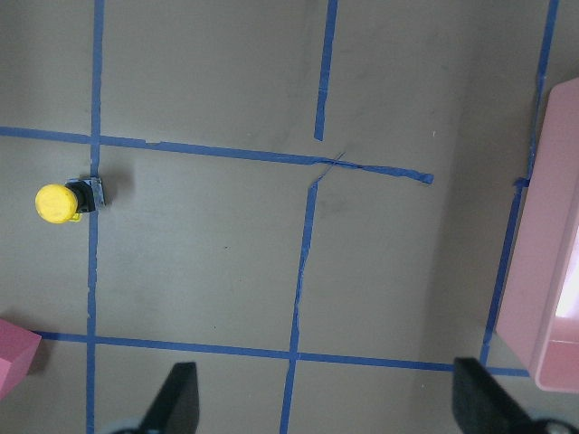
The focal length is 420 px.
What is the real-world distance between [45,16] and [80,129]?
11.9 cm

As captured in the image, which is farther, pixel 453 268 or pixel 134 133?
pixel 453 268

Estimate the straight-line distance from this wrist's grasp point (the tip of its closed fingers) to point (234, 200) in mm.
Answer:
333

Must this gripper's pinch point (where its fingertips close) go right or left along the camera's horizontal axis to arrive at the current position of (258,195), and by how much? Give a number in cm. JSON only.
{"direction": "left", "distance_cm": 4.9}

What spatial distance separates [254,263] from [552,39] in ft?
1.344

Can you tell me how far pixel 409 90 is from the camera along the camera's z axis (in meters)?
0.458

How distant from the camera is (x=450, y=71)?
45.5cm

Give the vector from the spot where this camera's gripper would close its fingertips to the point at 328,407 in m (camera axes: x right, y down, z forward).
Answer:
(0.036, 0.178, 0.364)

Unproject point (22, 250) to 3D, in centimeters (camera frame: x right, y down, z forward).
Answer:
(-30.8, 3.6, 48.0)

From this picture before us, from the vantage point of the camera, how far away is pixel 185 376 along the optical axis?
0.133m

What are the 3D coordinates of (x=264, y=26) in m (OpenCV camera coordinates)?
(-0.027, -0.202, 0.442)

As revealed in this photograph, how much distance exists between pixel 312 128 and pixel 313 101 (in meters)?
0.029

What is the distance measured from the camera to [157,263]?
486 millimetres

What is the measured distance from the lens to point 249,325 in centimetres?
50.2

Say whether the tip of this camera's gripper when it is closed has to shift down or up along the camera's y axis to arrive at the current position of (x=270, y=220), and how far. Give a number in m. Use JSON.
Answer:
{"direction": "up", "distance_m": 0.056}

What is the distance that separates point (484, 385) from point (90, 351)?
1.626 feet

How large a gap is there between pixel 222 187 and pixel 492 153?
0.307 metres

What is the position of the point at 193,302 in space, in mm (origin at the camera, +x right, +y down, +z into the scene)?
(-115, 99, 495)

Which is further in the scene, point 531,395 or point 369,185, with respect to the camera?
point 531,395

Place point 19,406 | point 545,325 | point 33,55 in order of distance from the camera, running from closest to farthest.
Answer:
point 545,325 → point 33,55 → point 19,406

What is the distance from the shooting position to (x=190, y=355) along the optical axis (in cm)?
50.8

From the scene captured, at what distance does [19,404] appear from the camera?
515 mm

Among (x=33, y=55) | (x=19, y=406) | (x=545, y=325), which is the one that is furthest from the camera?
(x=19, y=406)

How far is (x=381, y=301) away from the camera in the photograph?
1.644 feet

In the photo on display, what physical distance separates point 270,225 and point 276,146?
90 millimetres

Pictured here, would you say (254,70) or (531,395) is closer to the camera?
(254,70)

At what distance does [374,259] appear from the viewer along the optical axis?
0.491m
